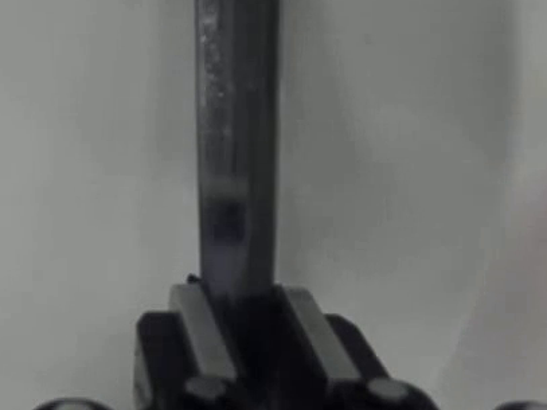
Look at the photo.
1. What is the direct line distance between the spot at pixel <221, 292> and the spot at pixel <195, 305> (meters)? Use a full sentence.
The distance from the spot at pixel <221, 292> to the spot at pixel <195, 305> is 0.014 m.
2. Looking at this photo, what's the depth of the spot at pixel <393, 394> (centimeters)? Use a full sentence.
The spot at pixel <393, 394> sits 13.1 cm from the camera.
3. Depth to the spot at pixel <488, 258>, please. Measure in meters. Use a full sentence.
The spot at pixel <488, 258> appears at a camera distance of 0.215 m.
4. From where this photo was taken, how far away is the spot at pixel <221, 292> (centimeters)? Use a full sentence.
The estimated depth of the spot at pixel <221, 292> from the camera is 17.4 cm.
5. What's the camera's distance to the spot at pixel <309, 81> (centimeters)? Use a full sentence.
The spot at pixel <309, 81> has a depth from the camera of 19.5 cm.
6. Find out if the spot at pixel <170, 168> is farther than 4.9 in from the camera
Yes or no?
yes
